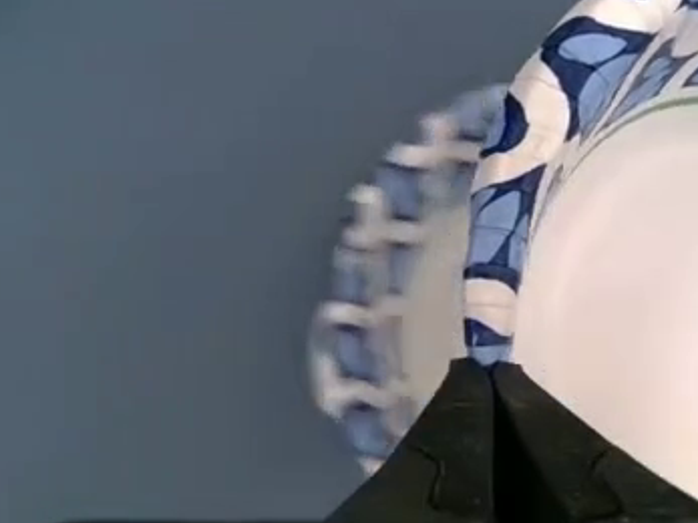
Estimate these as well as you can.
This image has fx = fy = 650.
Distance of the surface at <115, 226> from the lens?
Answer:
Maybe 274 millimeters.
What's nearer the camera in this picture, the surface at <642, 27> or the surface at <121, 367>?
Answer:
Closer: the surface at <642, 27>
depth from camera for the surface at <139, 47>
Answer:
It's about 287 millimeters away.
Would the surface at <678, 7> be farther from the viewpoint than the surface at <419, 43>? Return a boolean.
Answer:
False
